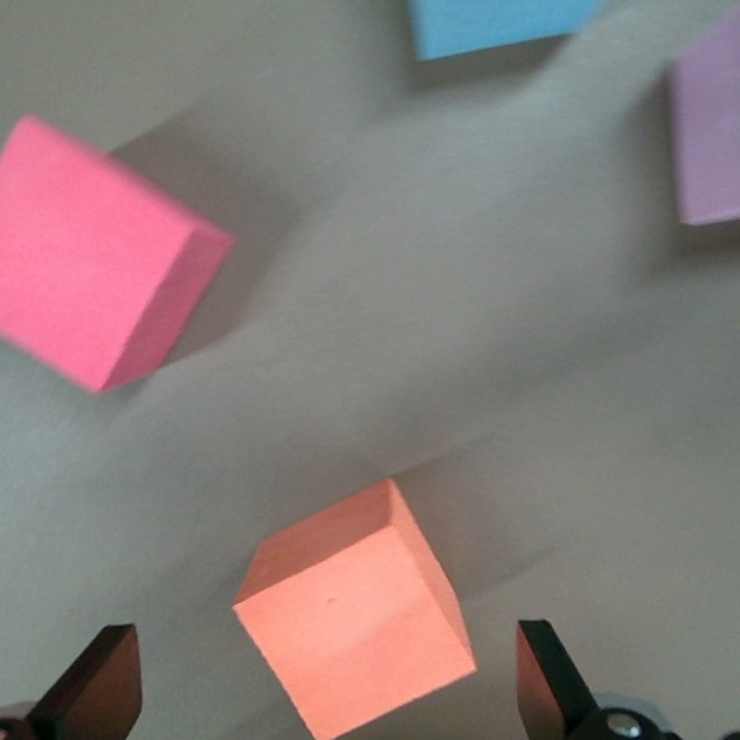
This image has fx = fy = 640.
If a tool must reach the pink block located at [78, 263] from the side not facing the orange block located at [346, 603], is that left or right, from the camera's view?
=> Left.
If the arm must stay on the far side of the orange block located at [346, 603] from the pink block located at [78, 263], which side of the orange block located at [346, 603] should it be on, right or left?
=> Right.
